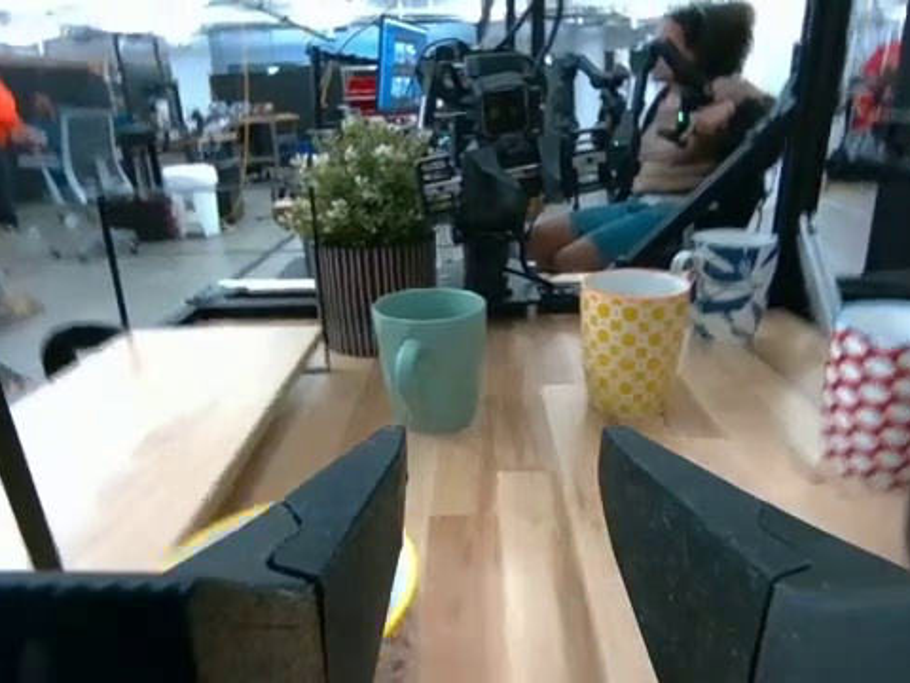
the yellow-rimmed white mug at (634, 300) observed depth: 0.459 meters.
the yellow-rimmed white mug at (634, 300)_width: 0.077 meters.
